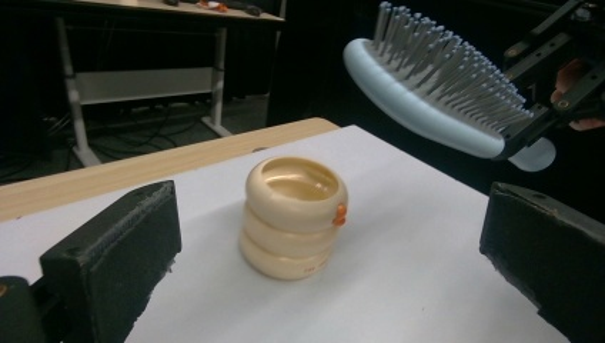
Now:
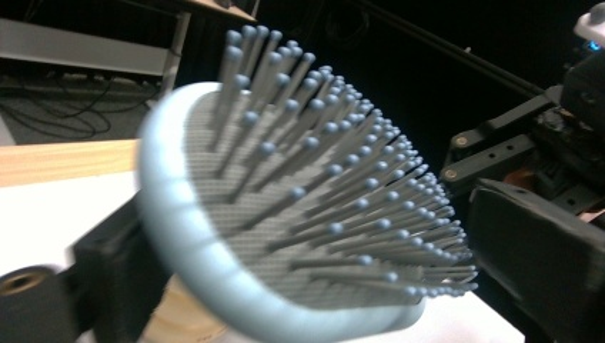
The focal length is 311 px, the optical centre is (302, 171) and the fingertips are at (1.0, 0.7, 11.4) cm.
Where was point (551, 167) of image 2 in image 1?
[591, 51]
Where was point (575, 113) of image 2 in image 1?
[598, 3]
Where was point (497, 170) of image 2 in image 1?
[546, 65]
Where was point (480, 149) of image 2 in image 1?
[527, 53]
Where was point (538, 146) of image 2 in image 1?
[575, 37]
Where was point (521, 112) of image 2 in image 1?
[556, 16]
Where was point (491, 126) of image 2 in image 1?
[534, 34]
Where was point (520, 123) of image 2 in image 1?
[557, 25]
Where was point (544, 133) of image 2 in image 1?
[578, 25]
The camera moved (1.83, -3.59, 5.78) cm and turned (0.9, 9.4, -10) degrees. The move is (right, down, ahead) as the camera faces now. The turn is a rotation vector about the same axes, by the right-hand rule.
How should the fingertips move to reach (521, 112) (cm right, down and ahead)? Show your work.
In image 1: (556, 16)
Lens distortion: small
With the camera's turn undone = (556, 16) rotated by (-0.9, -9.4, 10) degrees = (498, 76)
Disparity in y = 76 - 112 = -36 px
Pixels from centre = 76 - 171 = -95 px
Depth = (focal length * move down - pixels from centre * move ahead) / disparity = (311 * (-3.59) - (-95) * 5.78) / (-36) = (-1116.49 - (-549.1)) / (-36) = -567.39 / (-36) = 15.8 cm
Right of the camera = (x - centre x) * depth / focal length = (521 - 302) * 15.8 / 311 = 11.1 cm
Down from the camera = (y - centre y) * depth / focal length = (112 - 171) * 15.8 / 311 = -3.0 cm
From the fingertips = (right, down, depth) - fingertips = (11.1, -3.0, 15.8) - (1.0, 0.7, 11.4) = (10.1, -3.7, 4.4) cm
Between the fingers? no
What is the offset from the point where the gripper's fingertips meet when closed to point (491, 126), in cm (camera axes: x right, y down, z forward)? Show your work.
In image 1: (534, 34)
Lens distortion: small
With the camera's turn undone = (534, 34) rotated by (-0.9, -9.4, 10) degrees = (479, 87)
Disparity in y = 87 - 126 = -39 px
Pixels from centre = 87 - 171 = -84 px
Depth = (focal length * move down - pixels from centre * move ahead) / disparity = (311 * (-3.59) - (-84) * 5.78) / (-39) = (-1116.49 - (-485.52)) / (-39) = -630.97 / (-39) = 16.2 cm
Right of the camera = (x - centre x) * depth / focal length = (491 - 302) * 16.2 / 311 = 9.8 cm
Down from the camera = (y - centre y) * depth / focal length = (126 - 171) * 16.2 / 311 = -2.3 cm
From the fingertips = (right, down, depth) - fingertips = (9.8, -2.3, 16.2) - (1.0, 0.7, 11.4) = (8.8, -3.0, 4.8) cm
Between the fingers? no
